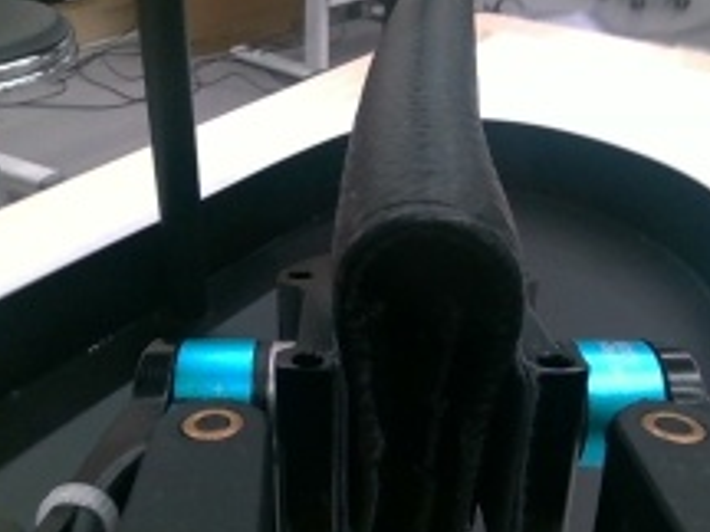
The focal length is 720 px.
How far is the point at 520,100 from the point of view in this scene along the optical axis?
15.53 inches

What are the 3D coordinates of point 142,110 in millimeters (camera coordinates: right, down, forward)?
(-593, -434, 2011)

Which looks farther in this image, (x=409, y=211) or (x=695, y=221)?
(x=695, y=221)

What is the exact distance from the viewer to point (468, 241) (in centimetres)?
6.7

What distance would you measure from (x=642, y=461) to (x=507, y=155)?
0.767 feet

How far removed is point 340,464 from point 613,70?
418mm

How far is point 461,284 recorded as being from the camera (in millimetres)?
68

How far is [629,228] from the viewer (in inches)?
10.42

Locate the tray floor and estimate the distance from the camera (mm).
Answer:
(632, 284), 244 mm

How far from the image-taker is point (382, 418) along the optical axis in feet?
0.236

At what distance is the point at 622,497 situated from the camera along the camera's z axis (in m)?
0.066

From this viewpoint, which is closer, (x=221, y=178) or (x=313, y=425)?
(x=313, y=425)

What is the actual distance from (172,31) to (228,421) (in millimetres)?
132

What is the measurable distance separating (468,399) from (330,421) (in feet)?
0.050

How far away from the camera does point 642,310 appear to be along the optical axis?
0.233 m

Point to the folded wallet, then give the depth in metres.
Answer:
[425, 215], 0.067 metres

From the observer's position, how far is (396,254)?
6.8 centimetres

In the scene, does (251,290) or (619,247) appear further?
(619,247)

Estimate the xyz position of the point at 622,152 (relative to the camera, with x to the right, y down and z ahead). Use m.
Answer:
(0.098, -0.041, 0.265)
